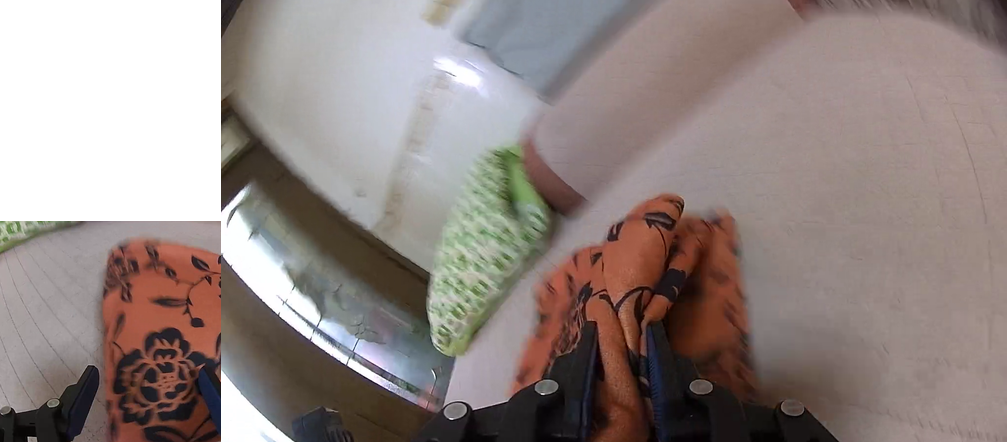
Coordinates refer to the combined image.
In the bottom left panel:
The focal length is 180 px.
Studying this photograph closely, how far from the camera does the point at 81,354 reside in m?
0.221

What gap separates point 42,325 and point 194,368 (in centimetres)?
22.0

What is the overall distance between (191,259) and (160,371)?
15.8 cm

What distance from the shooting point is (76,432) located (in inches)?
2.88

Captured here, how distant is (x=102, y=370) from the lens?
204mm

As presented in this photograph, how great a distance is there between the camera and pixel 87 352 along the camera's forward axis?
0.222m

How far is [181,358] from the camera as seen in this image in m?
0.129

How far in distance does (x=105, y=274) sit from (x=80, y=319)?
10.2cm

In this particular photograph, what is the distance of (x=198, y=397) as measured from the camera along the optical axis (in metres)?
0.108

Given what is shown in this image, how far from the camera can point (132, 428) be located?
0.111 m

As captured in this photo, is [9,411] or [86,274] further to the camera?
[86,274]

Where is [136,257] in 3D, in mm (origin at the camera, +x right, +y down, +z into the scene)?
(33, -101, 222)

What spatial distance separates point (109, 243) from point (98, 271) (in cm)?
10.8

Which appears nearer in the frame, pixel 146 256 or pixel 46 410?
pixel 46 410

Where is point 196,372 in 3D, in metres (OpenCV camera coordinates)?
(0.064, 0.033, 0.119)

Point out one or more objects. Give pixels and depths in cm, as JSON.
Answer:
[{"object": "pale quilted bed", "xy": [15, 321], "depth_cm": 27.1}]

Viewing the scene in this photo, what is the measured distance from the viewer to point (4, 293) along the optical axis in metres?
0.322

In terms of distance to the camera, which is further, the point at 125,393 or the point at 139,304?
the point at 139,304
